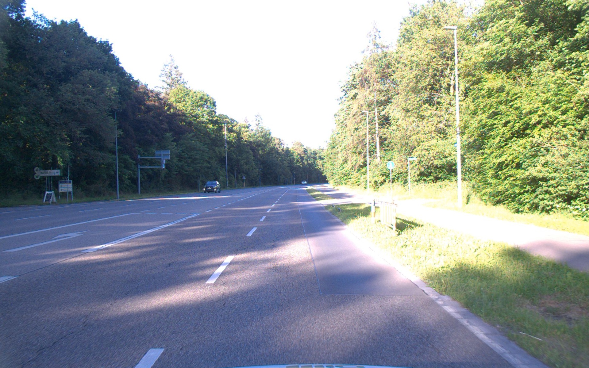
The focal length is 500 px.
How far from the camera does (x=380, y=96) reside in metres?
75.0

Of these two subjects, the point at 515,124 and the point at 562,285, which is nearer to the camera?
the point at 562,285

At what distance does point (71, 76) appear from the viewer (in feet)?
143

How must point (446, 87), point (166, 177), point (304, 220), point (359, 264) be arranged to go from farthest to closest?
point (166, 177)
point (446, 87)
point (304, 220)
point (359, 264)

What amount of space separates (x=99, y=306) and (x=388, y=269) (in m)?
5.14

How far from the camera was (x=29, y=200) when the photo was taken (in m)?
40.1

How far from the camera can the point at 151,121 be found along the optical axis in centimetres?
6355

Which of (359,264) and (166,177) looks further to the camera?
(166,177)

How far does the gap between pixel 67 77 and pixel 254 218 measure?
3517 centimetres

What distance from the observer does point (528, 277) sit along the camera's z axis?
856 cm

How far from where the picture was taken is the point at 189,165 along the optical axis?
7856cm

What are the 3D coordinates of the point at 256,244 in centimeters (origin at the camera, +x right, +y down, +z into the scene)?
(-110, 156, 1279)

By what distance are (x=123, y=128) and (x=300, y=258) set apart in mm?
46887

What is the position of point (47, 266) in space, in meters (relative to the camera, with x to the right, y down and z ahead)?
(-4.63, 1.50, 9.10)

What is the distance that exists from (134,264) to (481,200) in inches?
789

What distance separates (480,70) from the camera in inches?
932

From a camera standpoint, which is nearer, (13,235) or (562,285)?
(562,285)

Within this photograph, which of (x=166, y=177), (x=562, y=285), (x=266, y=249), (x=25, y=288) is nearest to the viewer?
(x=25, y=288)

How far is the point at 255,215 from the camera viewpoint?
24151 millimetres

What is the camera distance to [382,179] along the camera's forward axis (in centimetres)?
5008

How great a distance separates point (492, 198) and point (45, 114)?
103ft

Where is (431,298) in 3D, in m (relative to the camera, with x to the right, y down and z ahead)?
(1.84, 1.56, 6.90)

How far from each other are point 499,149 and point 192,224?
488 inches
